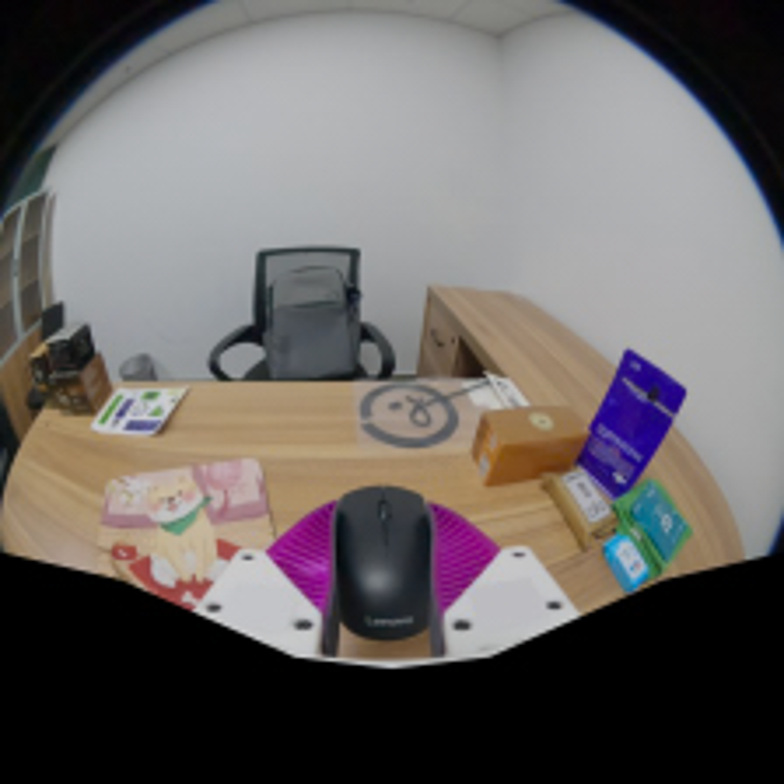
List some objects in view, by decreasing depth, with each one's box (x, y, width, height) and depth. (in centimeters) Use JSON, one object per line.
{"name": "trash bin", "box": [119, 354, 39, 28], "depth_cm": 143.2}
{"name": "black office chair", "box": [206, 248, 190, 134], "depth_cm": 106.8}
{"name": "wooden cabinet", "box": [416, 290, 81, 88], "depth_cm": 104.9}
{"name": "gray backpack", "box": [262, 266, 98, 116], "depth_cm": 102.2}
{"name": "white booklet", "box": [462, 371, 66, 39], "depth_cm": 56.2}
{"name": "small brown box", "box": [472, 406, 116, 80], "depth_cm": 33.9}
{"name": "purple box", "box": [578, 350, 108, 150], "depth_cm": 31.6}
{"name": "brown cardboard box", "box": [542, 469, 74, 81], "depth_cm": 29.2}
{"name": "green package", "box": [612, 480, 81, 98], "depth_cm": 28.2}
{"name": "cartoon dog mouse pad", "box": [98, 458, 175, 151], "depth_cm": 25.2}

